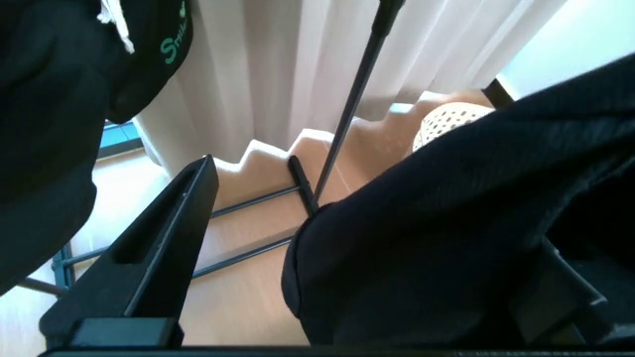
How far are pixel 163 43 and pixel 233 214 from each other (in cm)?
69.9

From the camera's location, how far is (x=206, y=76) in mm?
735

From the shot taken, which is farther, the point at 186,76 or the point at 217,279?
the point at 217,279

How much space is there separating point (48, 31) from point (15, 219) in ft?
0.57

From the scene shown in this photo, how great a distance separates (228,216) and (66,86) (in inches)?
32.26

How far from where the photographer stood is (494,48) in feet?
4.07

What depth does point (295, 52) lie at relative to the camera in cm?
75.5

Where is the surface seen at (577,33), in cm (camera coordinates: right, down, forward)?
(91.5, -50.4, 111.4)

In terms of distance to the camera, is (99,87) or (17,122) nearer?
(17,122)

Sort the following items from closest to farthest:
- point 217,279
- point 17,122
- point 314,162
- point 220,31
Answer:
point 17,122
point 220,31
point 217,279
point 314,162

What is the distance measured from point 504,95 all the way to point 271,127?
109.1 centimetres

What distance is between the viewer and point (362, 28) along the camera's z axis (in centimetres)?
83.5

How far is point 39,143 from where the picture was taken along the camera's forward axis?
11.23 inches

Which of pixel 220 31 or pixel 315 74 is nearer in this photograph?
pixel 220 31

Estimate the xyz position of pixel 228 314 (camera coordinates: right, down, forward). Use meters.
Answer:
(-0.253, 0.405, 0.958)

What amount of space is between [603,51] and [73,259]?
180.4cm

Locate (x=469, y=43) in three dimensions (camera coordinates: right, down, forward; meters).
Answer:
(0.558, -0.485, 1.152)

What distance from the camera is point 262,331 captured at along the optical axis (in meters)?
0.95

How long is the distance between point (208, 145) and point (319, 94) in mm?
395

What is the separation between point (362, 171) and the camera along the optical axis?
1256 mm

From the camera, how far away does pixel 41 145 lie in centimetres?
28.8

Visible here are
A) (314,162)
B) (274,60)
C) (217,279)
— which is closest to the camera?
(274,60)

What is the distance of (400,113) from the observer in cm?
141.1
